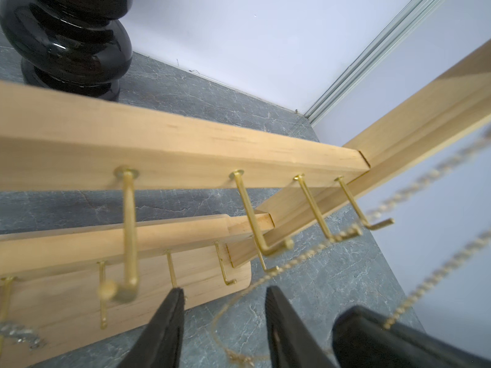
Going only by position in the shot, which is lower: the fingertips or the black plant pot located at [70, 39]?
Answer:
the fingertips
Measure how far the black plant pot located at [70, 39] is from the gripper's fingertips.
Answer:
~0.225 metres
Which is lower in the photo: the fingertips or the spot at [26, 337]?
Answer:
the spot at [26, 337]
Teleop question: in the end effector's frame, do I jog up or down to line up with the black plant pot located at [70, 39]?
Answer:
up
